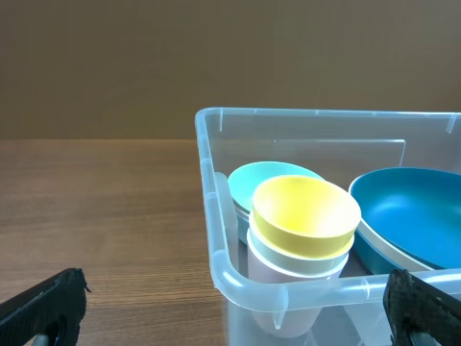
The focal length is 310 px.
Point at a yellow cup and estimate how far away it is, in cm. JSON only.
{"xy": [305, 210], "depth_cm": 23.4}
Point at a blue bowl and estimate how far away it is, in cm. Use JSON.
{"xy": [457, 221], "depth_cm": 36.4}
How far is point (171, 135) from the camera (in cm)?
61.0
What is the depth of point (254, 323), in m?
0.193
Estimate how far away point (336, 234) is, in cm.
19.3
